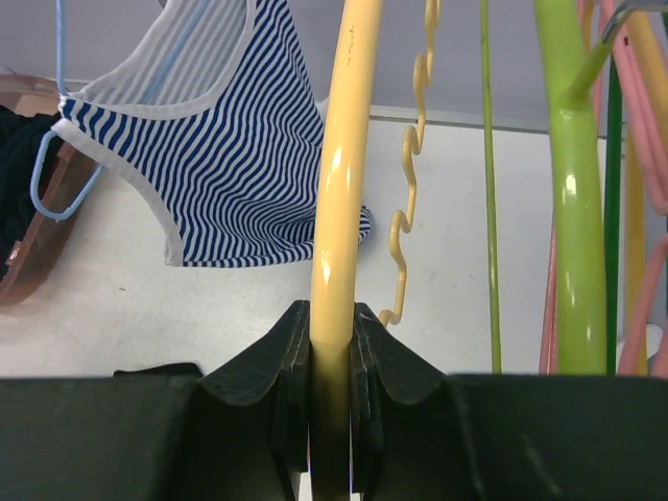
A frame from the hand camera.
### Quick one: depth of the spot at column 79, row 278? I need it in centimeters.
68.0 cm

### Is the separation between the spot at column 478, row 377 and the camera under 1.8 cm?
no

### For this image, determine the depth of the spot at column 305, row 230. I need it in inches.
22.3 in

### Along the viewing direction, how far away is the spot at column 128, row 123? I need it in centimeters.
30.9 cm

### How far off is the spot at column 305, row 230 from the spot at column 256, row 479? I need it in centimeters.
51.2 cm

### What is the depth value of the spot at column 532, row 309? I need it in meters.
0.544 m

